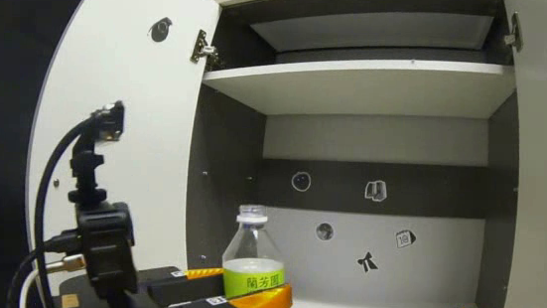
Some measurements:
When you look at this photo, can you tell me which of the two, the spot at pixel (284, 238) or the spot at pixel (442, 291), is positioned farther away from the camera that took it?
A) the spot at pixel (284, 238)
B) the spot at pixel (442, 291)
Answer: A)
Camera distance of the spot at pixel (421, 104)?
A) 293 mm
B) 498 mm
Answer: B)
Camera-to-spot at pixel (352, 127) range?
A) 151 mm
B) 1246 mm
C) 306 mm
D) 617 mm
Answer: D)
Compared with the spot at pixel (246, 97), is the spot at pixel (206, 0) farther from the camera?
A) No
B) Yes
Answer: A)
